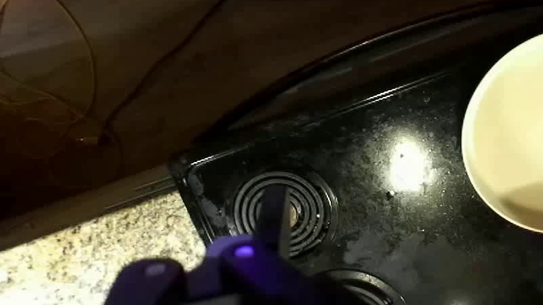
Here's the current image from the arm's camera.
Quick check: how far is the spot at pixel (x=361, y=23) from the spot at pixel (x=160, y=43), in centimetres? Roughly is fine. About 66 cm
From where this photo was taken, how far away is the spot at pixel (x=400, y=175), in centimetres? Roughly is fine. About 75 cm
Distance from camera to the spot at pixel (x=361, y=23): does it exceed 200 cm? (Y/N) N
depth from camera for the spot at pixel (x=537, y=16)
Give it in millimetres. About 697 mm
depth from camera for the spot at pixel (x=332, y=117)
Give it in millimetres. About 744 mm
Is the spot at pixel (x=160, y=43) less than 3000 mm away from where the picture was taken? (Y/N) Y
